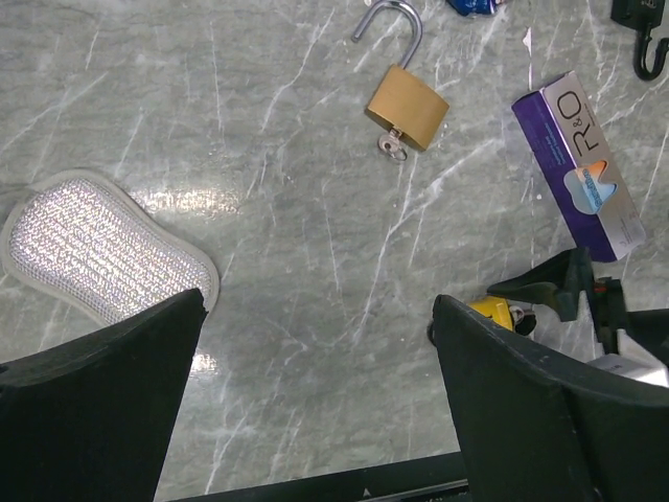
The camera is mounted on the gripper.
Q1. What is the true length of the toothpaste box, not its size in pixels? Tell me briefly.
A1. The real-world length of the toothpaste box comes to approximately 7.3 in.

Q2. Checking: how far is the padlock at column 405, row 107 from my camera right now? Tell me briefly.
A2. Looking through the camera, the padlock at column 405, row 107 is about 14.4 in away.

